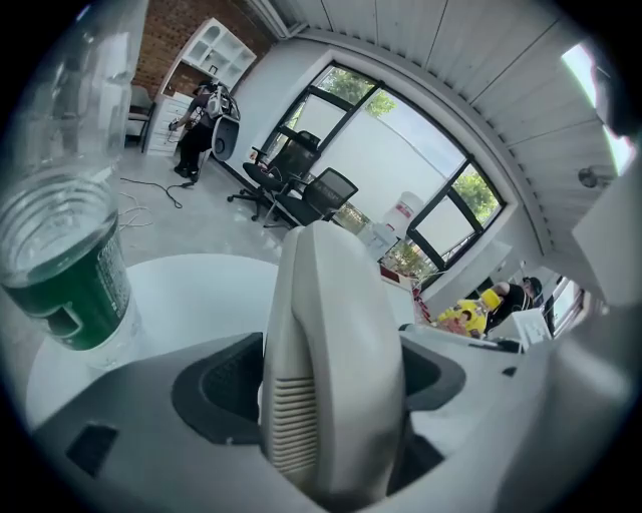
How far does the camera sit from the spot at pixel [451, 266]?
Close to 1.82 m.

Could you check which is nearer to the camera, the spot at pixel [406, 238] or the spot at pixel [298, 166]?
Going with the spot at pixel [298, 166].

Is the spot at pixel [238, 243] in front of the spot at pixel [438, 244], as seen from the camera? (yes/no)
Yes

